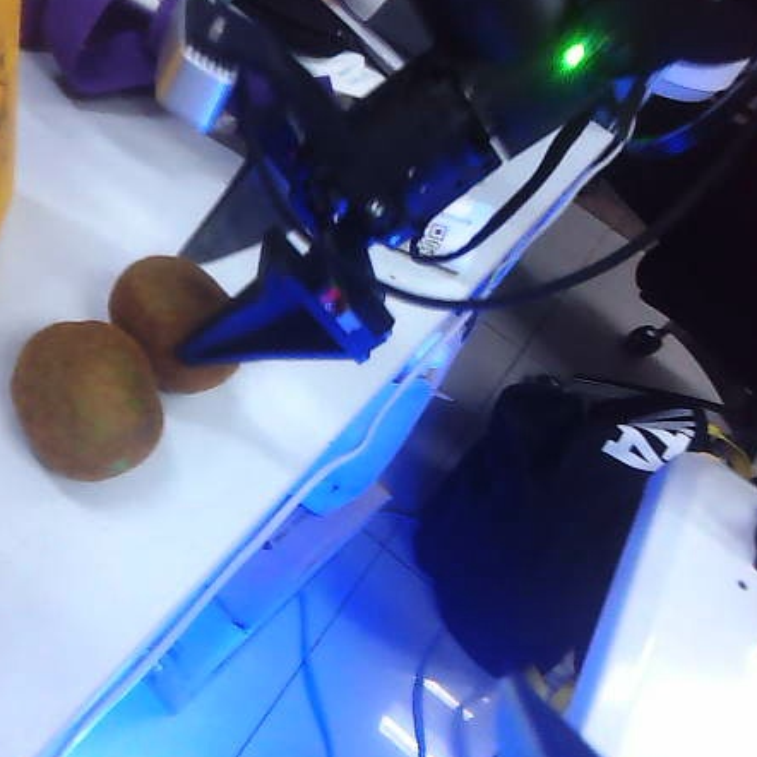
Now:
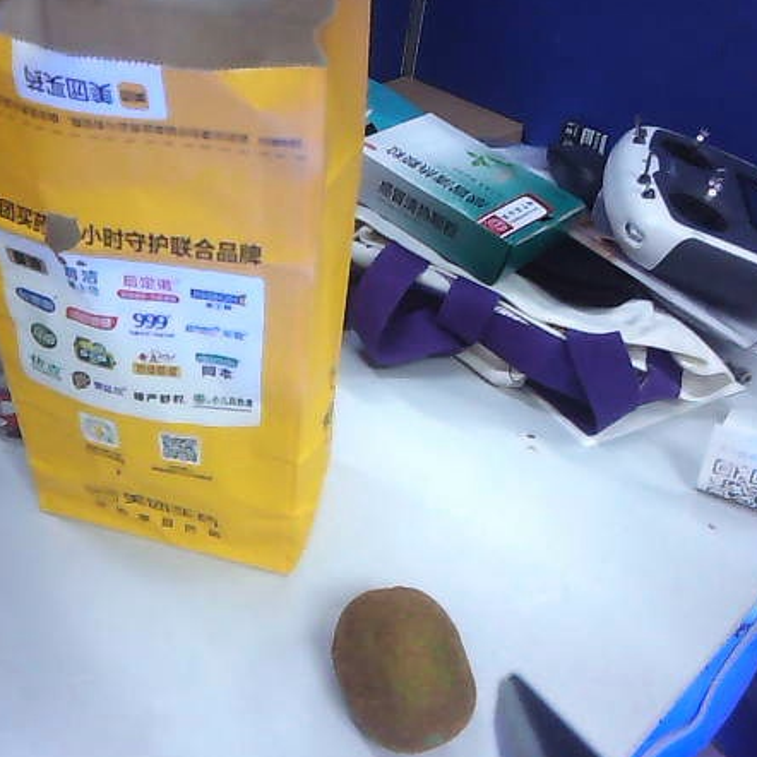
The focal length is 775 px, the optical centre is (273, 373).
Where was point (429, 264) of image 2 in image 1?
out of view
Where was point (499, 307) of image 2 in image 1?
hidden
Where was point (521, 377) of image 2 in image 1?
[233, 121]
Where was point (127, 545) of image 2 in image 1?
out of view
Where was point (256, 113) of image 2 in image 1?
out of view
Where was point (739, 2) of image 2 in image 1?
out of view
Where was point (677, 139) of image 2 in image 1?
out of view
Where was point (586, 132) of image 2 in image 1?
out of view
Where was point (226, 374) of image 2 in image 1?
out of view
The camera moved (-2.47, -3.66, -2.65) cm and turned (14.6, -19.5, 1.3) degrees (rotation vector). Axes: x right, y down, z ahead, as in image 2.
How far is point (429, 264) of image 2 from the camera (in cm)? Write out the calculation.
Match in image 1: out of view, so can't triangulate
Depth by eye ≈ 55.0 cm
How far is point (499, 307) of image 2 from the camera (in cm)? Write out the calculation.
Match in image 1: hidden, so can't triangulate
Depth by eye ≈ 52.8 cm
